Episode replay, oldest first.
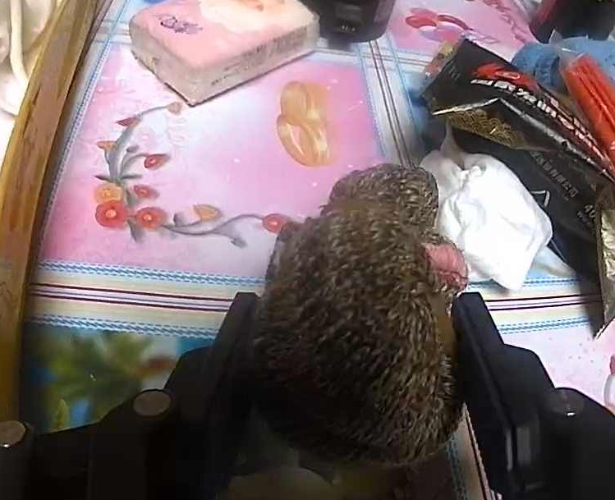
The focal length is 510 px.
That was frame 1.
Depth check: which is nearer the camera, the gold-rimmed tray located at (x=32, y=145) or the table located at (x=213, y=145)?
the gold-rimmed tray
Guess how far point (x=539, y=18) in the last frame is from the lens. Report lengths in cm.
approximately 31.0 centimetres
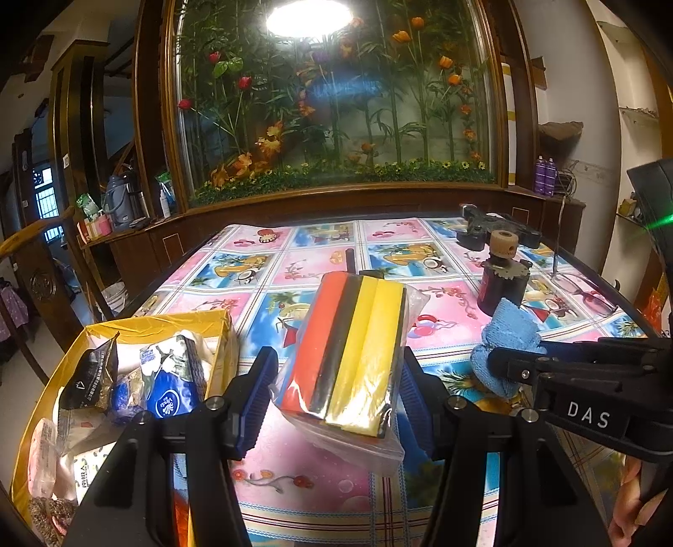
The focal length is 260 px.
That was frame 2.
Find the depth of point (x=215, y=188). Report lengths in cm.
approximately 126.5 centimetres
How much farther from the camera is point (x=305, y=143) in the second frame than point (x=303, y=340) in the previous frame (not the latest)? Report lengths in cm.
109.0 centimetres
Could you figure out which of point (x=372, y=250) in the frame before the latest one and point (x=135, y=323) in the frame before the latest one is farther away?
point (x=135, y=323) in the frame before the latest one
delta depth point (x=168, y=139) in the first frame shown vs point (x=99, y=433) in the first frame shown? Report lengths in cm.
approximately 11.8 centimetres
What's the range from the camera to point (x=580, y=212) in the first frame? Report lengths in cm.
approximately 17.9 centimetres
